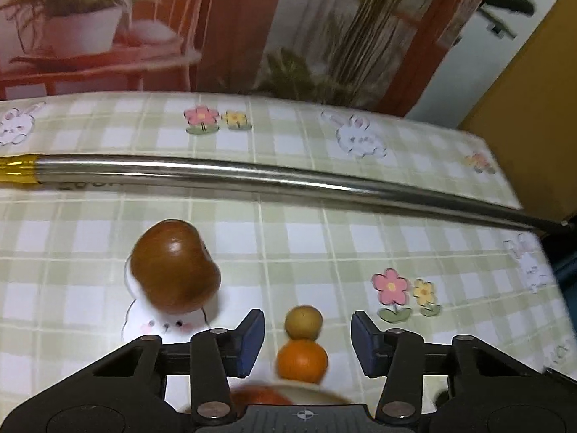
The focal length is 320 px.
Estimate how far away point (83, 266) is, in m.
0.213
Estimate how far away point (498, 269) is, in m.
0.365
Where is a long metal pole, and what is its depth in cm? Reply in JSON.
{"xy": [79, 167], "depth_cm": 22.9}
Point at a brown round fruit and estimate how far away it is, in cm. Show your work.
Location: (303, 321)
Opposite edges: (285, 321), (322, 323)
Size in the image = √((322 - 285)² + (323 - 321)²) = 37 px
True size ≈ 2.8 cm
Distance = focal length × true size / size in the image = 320 × 2.8 / 37 = 24.2 cm
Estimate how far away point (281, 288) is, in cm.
26.4
